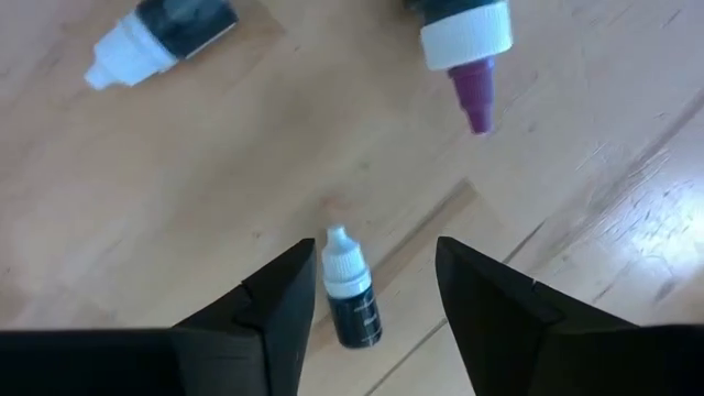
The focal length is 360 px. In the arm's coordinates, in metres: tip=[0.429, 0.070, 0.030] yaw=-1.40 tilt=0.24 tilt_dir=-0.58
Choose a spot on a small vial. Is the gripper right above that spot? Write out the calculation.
Small vial: at (350, 290)
Going straight down, the gripper lands at: (361, 225)
Gap right in the picture ≈ -0.007 m
Gap up in the picture ≈ -0.021 m
Picture right, in the arm's axes = (cos(yaw), sin(yaw)) = (cos(-1.40), sin(-1.40)) = (0.170, -0.985)
Picture up, in the arm's axes = (-sin(yaw), cos(yaw)) = (0.985, 0.170)
Move = gap right × picture right + gap up × picture up = -0.007 × (0.170, -0.985) + (-0.021) × (0.985, 0.170) = (-0.022, 0.003) m
Goal = tip + move = (0.429, 0.070) + (-0.022, 0.003) = (0.407, 0.073) m
Length of the move = √((-0.022)² + 0.003²) = 0.022 m
Lined up (within 0.02 m)? 0.022 ≥ 0.02, so no
